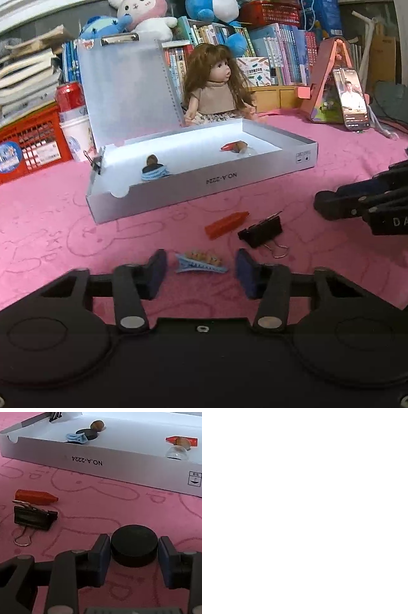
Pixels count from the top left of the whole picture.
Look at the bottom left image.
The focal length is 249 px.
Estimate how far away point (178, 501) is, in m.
0.234
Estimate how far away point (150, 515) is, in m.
0.216
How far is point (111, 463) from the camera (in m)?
0.255
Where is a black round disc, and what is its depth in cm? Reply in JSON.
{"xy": [134, 549], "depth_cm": 13.7}
